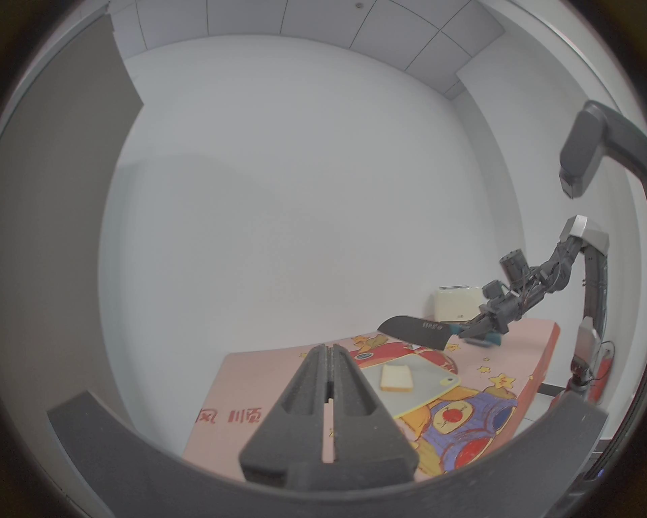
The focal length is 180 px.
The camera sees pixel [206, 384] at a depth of 417 mm.
